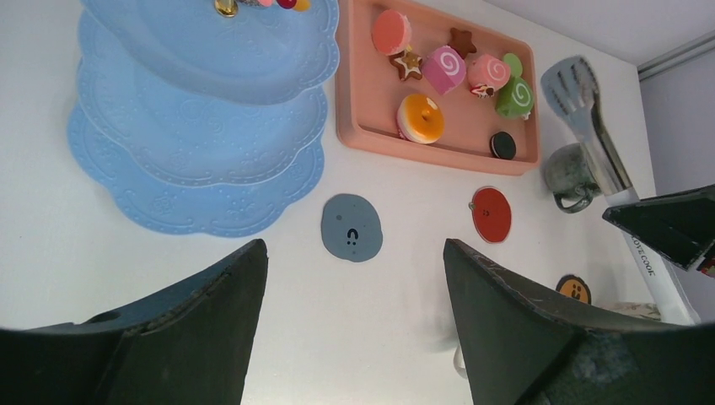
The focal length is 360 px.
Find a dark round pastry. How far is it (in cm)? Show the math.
Pixel: (502, 145)
Edges: (502, 132), (502, 159)
Span in the image = 159 - 132 = 27 px
True span ~ 4.4 cm
Depth = focal length * true span / span in the image = 360 * 4.4 / 27 = 58.7 cm
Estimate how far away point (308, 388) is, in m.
0.41
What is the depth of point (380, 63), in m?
0.51
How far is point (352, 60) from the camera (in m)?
0.47
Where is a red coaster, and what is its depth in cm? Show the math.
Pixel: (490, 207)
Edges: (486, 188), (497, 242)
Span in the image = sqrt((497 - 486)**2 + (242 - 188)**2) = 55 px
True span ~ 8.6 cm
Depth = focal length * true span / span in the image = 360 * 8.6 / 55 = 56.3 cm
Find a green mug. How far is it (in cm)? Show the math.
Pixel: (572, 185)
Edges: (557, 150), (583, 209)
Span in the image = sqrt((583 - 557)**2 + (209 - 150)**2) = 64 px
True span ~ 10.6 cm
Depth = focal length * true span / span in the image = 360 * 10.6 / 64 = 59.6 cm
